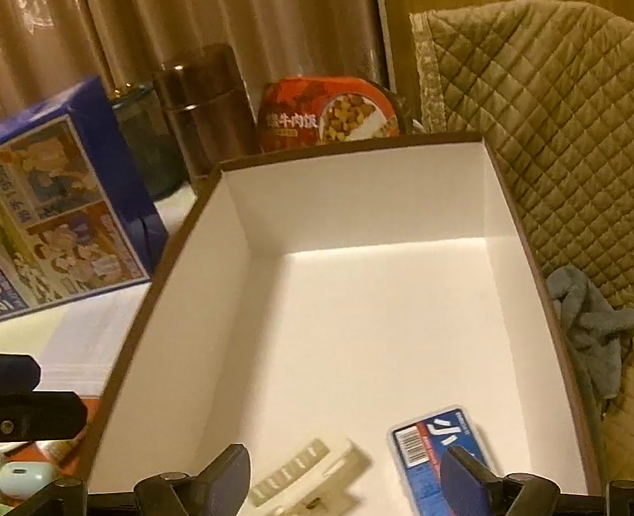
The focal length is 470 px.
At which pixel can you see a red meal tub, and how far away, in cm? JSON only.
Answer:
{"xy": [329, 116], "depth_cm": 56.5}

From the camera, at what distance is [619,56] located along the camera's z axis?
501 millimetres

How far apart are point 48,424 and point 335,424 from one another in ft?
0.72

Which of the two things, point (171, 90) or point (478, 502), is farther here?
point (171, 90)

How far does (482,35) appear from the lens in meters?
0.53

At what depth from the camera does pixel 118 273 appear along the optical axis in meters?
0.51

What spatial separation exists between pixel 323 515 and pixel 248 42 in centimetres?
141.8

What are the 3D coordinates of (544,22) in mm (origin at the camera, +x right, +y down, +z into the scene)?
(278, -314, 508)

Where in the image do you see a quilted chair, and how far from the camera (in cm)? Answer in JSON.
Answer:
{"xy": [570, 155], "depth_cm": 59.2}

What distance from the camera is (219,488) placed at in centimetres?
9.6

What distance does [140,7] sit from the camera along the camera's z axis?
1.29 metres

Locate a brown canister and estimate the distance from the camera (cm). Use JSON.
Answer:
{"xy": [205, 103], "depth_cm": 56.1}

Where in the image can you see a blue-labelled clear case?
(436, 460)

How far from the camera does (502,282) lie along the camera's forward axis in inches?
14.46

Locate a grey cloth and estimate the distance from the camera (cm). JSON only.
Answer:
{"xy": [590, 326], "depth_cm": 60.1}

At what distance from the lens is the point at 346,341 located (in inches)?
15.31

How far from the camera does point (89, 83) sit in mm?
433

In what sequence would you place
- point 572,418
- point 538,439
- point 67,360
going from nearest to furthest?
1. point 572,418
2. point 538,439
3. point 67,360

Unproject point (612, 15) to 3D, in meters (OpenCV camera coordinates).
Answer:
(0.374, -0.341, 0.485)

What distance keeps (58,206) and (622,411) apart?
78.7 cm

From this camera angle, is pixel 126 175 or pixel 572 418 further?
pixel 126 175

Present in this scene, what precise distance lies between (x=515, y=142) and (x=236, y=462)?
0.59m

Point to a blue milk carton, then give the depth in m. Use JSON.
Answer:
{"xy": [27, 212], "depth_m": 0.445}
